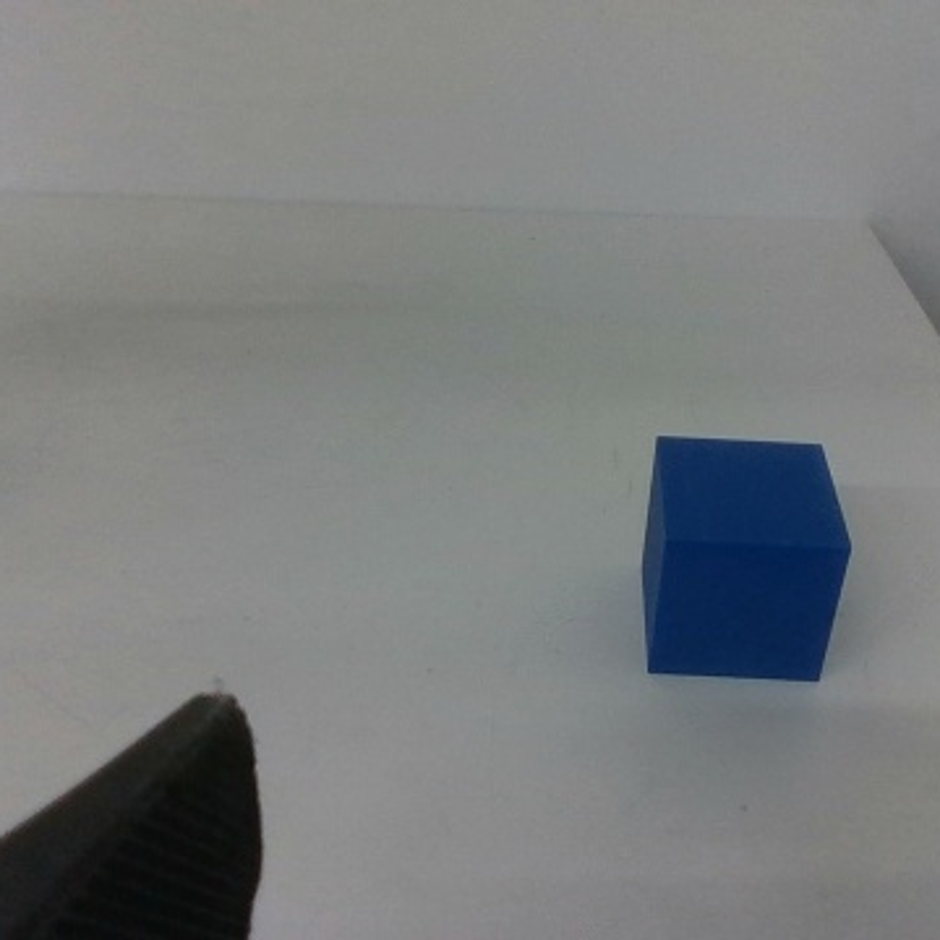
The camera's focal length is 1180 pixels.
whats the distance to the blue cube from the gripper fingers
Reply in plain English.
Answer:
It's 191 mm.
